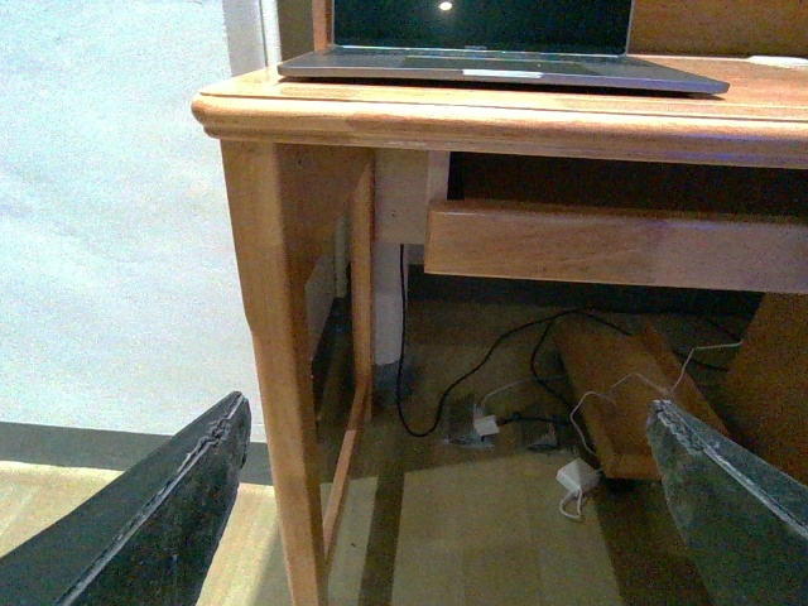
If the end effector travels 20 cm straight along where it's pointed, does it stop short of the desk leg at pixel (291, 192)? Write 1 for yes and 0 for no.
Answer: 1
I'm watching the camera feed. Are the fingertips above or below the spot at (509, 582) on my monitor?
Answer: above
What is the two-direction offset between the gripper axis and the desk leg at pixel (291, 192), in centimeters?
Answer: 8.6 cm left, 3.4 cm down
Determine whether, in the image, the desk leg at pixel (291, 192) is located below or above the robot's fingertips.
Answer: above
